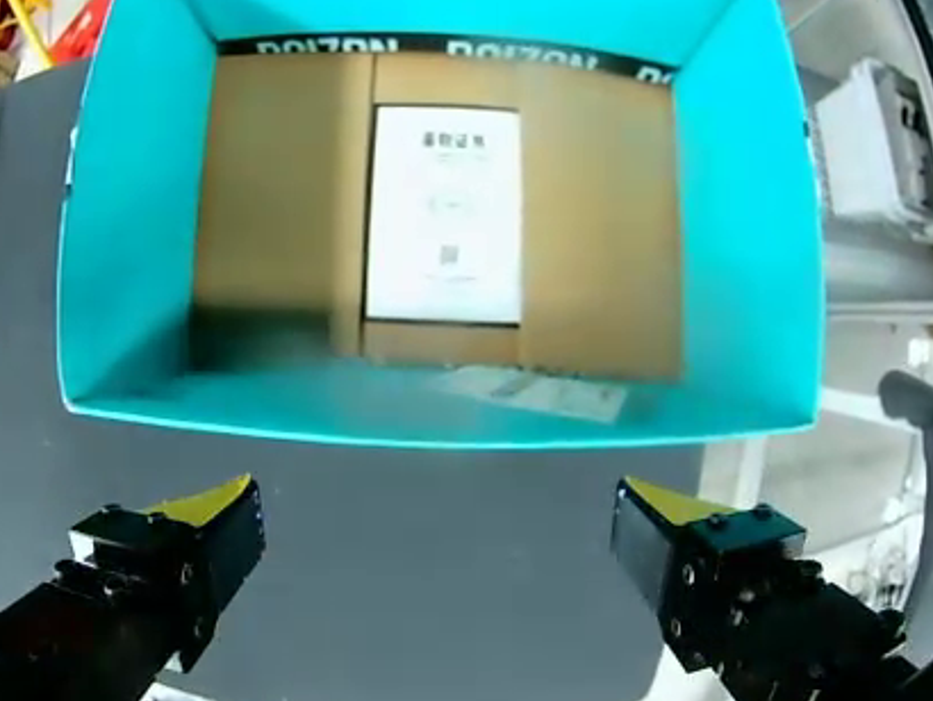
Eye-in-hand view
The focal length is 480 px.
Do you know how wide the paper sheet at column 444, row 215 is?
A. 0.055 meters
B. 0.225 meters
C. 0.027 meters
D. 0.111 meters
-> D
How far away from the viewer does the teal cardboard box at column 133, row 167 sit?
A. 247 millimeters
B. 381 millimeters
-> A
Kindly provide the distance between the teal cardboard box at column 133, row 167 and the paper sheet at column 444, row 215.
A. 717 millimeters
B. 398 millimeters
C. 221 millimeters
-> C
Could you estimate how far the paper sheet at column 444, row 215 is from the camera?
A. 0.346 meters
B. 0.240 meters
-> A
